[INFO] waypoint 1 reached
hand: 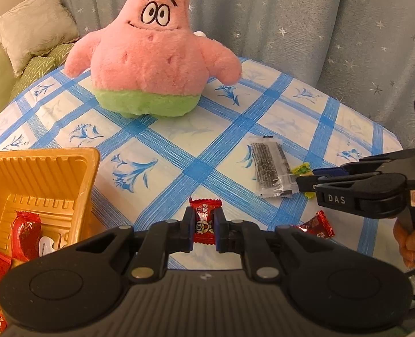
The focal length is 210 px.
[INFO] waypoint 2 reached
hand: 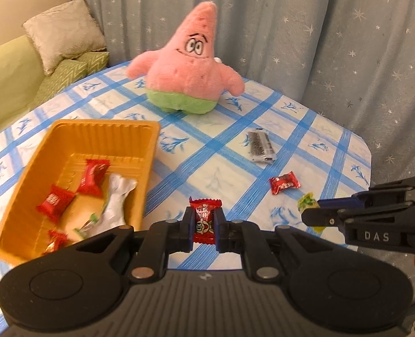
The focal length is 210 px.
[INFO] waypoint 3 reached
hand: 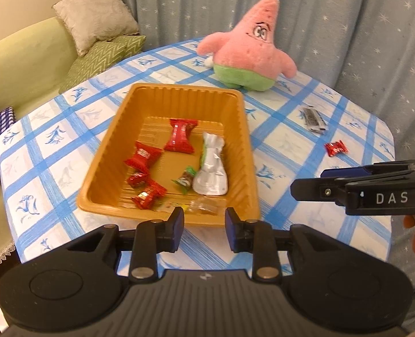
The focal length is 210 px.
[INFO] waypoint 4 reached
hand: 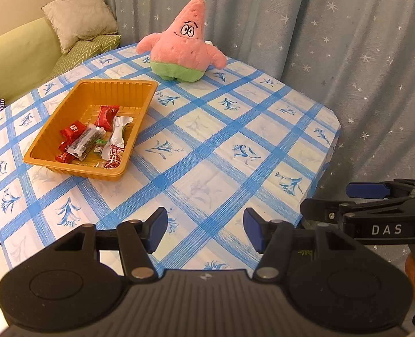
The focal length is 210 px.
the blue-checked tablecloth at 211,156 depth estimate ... 41.6cm
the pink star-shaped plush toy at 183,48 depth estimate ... 46.9cm
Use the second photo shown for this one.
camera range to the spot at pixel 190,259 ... 26.6cm
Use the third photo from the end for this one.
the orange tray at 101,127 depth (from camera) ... 33.0cm
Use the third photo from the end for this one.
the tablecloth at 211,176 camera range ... 35.7cm
